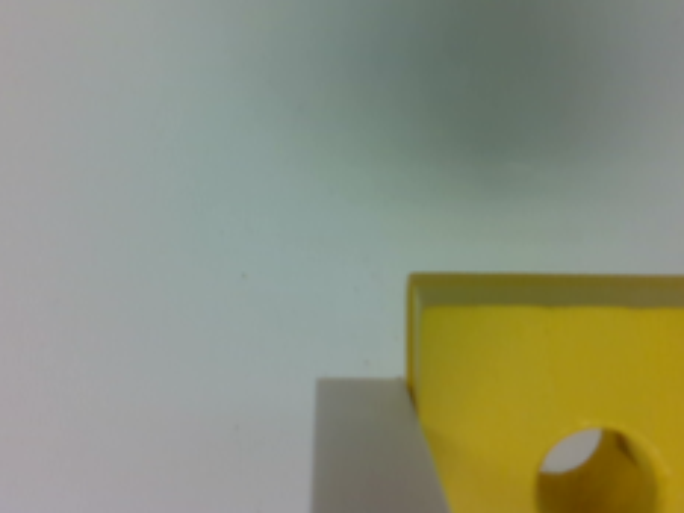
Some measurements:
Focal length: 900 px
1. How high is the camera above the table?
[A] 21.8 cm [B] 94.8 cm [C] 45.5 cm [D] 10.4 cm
A
